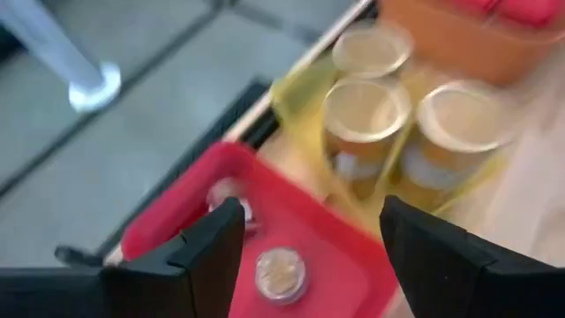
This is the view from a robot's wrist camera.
how long is the tan open-topped can at (365,104)
In inches, please. Leave out the unit.
Answer:
3.1
Wider than 1.5 inches? I mean the tan open-topped can at (365,104). True or false?
Answer:
True
Guess how far the tan open-topped can at (365,104) is from the lens. In inches, please. Leave out the unit.
Answer:
8.2
